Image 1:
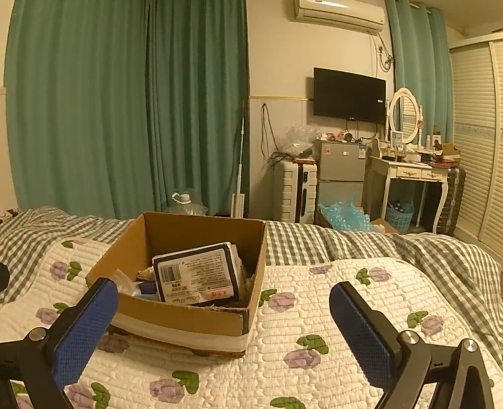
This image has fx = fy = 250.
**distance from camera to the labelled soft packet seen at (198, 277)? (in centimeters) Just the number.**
34

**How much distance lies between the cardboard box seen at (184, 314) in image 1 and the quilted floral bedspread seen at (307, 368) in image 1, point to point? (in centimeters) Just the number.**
17

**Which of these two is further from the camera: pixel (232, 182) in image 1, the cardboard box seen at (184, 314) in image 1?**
pixel (232, 182) in image 1

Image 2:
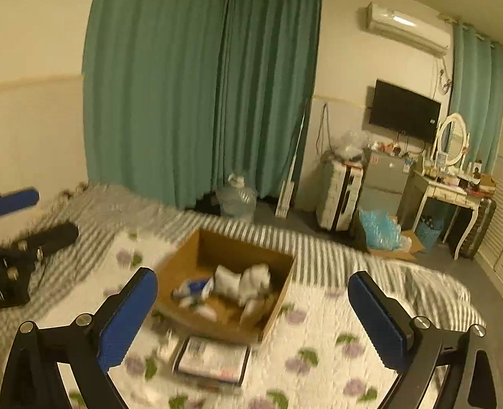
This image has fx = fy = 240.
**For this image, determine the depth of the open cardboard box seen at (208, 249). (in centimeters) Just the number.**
53

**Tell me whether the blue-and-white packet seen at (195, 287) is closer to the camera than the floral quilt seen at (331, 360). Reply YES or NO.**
NO

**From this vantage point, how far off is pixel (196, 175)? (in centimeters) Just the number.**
204

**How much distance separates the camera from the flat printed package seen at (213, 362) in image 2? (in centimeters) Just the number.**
31

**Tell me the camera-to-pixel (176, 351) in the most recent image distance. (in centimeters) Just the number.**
35

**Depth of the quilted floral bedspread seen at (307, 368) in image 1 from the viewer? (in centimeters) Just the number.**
27

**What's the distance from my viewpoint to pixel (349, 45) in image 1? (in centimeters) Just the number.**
189

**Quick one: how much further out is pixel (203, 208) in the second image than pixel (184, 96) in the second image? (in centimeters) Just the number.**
49

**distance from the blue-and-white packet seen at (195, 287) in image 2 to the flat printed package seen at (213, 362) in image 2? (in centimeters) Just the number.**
17

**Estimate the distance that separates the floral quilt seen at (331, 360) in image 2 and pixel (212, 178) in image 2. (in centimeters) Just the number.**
219

